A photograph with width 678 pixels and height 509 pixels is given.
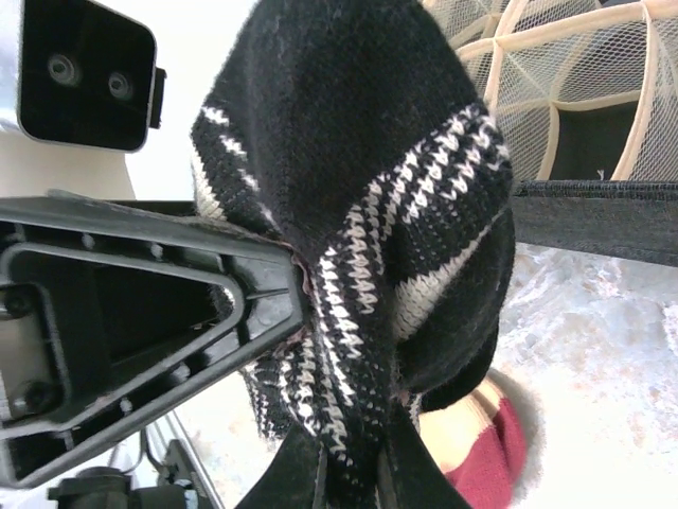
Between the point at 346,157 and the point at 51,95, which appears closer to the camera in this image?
the point at 346,157

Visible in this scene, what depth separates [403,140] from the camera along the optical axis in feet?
0.203

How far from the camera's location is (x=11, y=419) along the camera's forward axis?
10.0 centimetres

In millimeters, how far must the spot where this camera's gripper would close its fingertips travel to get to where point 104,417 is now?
64

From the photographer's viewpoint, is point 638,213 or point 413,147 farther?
point 638,213

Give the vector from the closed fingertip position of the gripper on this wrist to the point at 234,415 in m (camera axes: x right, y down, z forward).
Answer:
(-0.124, 0.145, 0.370)

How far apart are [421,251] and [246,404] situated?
17.11 inches

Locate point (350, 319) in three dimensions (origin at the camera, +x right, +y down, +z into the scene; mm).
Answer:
(1, 10, 64)

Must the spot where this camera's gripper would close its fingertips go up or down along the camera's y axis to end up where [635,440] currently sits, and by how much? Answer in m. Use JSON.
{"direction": "down", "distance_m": 0.053}

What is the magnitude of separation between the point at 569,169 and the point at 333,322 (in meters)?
0.222

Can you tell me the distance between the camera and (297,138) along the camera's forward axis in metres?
0.059

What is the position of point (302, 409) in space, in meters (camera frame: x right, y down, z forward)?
(-0.007, 0.025, 0.067)

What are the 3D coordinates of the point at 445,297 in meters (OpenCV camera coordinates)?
(0.018, 0.007, 0.073)

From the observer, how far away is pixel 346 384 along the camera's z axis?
0.065 metres

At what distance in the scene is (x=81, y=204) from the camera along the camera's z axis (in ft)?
0.317

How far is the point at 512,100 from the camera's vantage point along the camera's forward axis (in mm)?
220

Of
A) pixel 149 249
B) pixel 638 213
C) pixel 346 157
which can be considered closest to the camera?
pixel 346 157

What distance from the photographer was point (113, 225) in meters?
0.087

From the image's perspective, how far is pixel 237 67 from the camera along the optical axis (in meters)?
0.063

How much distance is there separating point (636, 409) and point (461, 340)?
6.97 inches

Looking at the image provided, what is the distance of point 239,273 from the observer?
0.079 m

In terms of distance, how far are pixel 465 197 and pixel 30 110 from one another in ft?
0.423

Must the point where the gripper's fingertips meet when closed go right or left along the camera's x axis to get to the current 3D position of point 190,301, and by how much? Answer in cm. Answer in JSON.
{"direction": "left", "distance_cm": 4.9}

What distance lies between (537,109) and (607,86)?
0.109 ft

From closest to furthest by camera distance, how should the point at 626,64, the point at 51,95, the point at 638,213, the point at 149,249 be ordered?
1. the point at 149,249
2. the point at 51,95
3. the point at 638,213
4. the point at 626,64

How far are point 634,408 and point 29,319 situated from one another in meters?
0.246

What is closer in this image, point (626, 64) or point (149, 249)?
point (149, 249)
